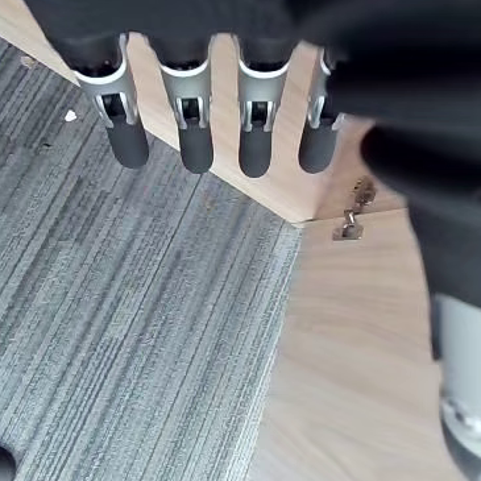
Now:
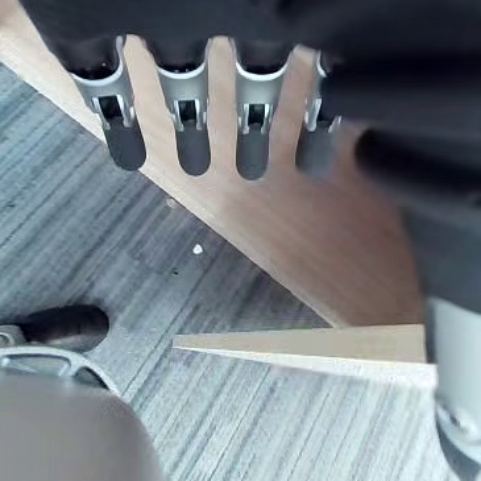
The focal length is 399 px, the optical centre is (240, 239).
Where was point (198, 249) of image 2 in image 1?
[71, 116]
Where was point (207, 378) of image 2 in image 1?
[105, 254]
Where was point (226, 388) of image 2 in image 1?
[126, 260]
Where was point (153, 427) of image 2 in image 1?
[51, 305]
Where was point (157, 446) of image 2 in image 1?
[58, 322]
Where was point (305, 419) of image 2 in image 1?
[215, 280]
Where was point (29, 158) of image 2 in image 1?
out of view
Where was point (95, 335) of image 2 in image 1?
out of view
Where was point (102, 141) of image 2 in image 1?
out of view
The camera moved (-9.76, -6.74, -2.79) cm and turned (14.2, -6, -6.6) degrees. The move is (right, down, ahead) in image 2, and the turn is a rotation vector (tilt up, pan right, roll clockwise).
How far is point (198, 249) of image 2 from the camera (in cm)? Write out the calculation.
Same point in image 1: (71, 116)
Lens distortion: small
With the camera's turn undone = (71, 116) rotated by (-14.2, 6, 6.6) degrees = (133, 206)
Disparity in x = 133 - 198 = -65 px
Pixels from centre = 133 - 240 = -107 px
Depth = (focal length × move right - pixels from centre × move ahead) / disparity = (399 × (-9.76) - (-107) × (-2.79)) / (-65) = (-3894.24 - 298.53) / (-65) = -4192.77 / (-65) = 64.5 cm
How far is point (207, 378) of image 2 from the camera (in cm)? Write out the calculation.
Same point in image 1: (105, 254)
Lens distortion: small
With the camera's turn undone = (105, 254) rotated by (-14.2, 6, 6.6) degrees = (140, 340)
Disparity in x = 140 - 207 = -67 px
Pixels from centre = 140 - 240 = -100 px
Depth = (focal length × move right - pixels from centre × move ahead) / disparity = (399 × (-9.76) - (-100) × (-2.79)) / (-67) = (-3894.24 - 279) / (-67) = -4173.24 / (-67) = 62.3 cm
